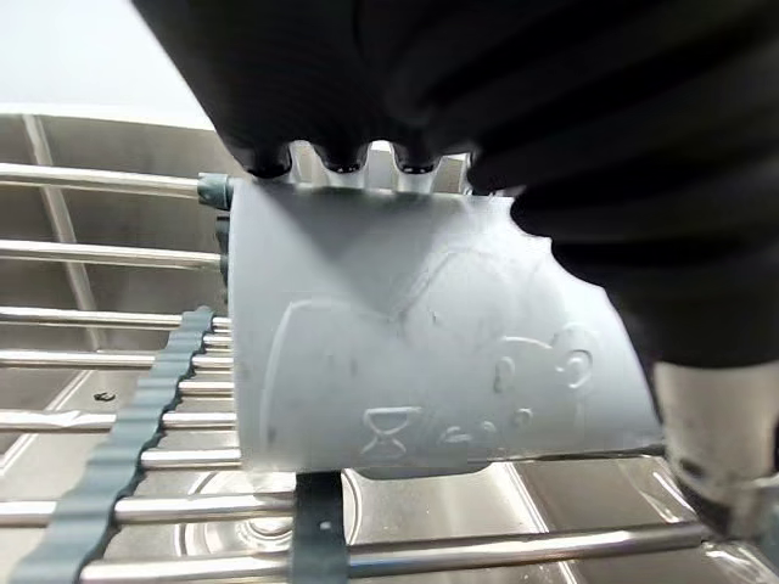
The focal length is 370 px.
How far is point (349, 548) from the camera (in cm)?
8.8
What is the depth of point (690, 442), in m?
0.07
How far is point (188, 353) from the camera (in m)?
0.14
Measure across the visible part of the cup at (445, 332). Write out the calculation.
Actual span ~ 6.9 cm
Edge pixels: (442, 467), (449, 195)
Span in the image = sqrt((449 - 442)**2 + (467 - 195)**2) = 272 px
